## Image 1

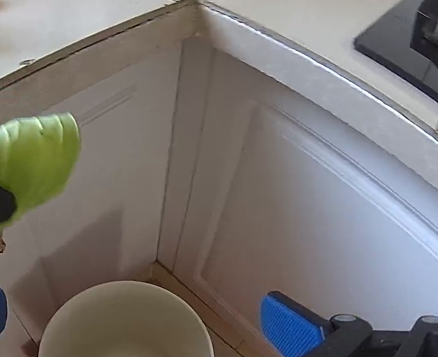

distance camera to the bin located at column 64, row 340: 54.3 centimetres
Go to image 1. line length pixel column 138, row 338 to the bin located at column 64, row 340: 17.1 centimetres
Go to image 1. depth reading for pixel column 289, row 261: 65.8 centimetres
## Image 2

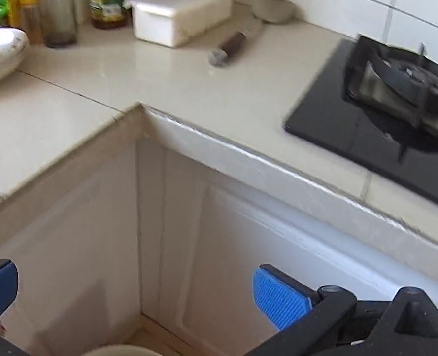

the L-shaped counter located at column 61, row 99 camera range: 45.1 centimetres
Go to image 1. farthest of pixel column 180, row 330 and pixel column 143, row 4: pixel column 180, row 330
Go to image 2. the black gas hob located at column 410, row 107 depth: 50.9 centimetres
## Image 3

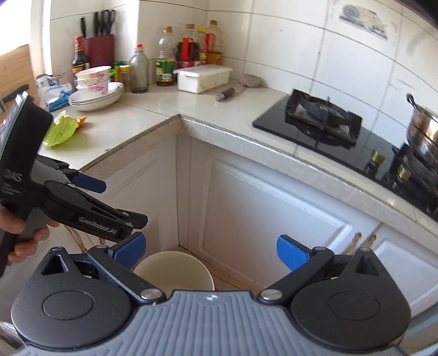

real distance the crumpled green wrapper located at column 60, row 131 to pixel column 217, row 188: 47.8 centimetres
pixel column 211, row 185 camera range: 65.8 centimetres
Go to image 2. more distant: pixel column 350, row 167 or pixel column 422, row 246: pixel column 350, row 167
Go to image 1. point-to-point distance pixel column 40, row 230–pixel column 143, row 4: 34.8 centimetres
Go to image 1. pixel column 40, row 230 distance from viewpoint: 53.0 centimetres
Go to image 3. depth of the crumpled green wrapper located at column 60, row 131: 32.3 centimetres
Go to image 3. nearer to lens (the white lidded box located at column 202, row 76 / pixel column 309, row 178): pixel column 309, row 178
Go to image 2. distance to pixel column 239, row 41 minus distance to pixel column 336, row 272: 10.1 centimetres
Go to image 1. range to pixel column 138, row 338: 68.1 centimetres
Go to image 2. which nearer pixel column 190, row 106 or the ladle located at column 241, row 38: pixel column 190, row 106
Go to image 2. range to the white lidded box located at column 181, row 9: 55.2 centimetres
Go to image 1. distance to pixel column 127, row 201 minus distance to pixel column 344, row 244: 14.8 centimetres
